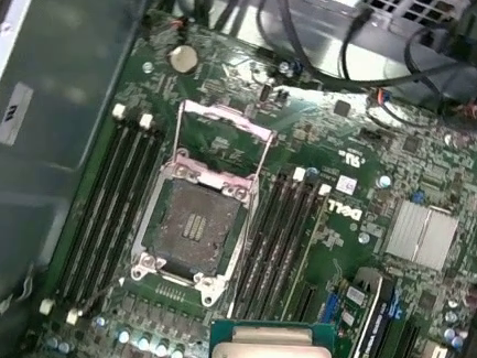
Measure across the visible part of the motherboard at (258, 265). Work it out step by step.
Actual span ≈ 30.6 cm
Edges: (75, 200), (465, 340)
Apparent span = sqrt((465 - 75)^2 + (340 - 200)^2) = 414 px
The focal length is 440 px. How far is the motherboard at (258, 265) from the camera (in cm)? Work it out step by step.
Depth = focal length * actual span / apparent span = 440 * 30.6 / 414 = 32.5 cm
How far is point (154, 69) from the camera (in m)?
0.33
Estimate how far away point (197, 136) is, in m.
0.33
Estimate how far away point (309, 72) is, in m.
0.31
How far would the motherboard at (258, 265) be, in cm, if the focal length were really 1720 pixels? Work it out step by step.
Depth = focal length * actual span / apparent span = 1720 * 30.6 / 414 = 127.1 cm
